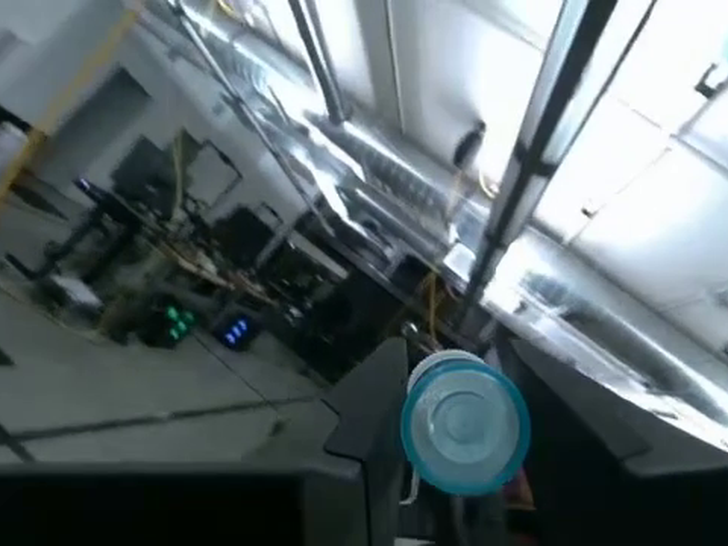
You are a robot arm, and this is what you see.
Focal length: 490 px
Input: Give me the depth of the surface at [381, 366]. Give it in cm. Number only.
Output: 9.0
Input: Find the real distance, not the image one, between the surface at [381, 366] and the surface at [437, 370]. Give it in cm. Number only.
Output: 1.0
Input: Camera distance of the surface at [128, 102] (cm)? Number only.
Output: 582.7
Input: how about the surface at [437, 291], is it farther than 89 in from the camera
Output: Yes
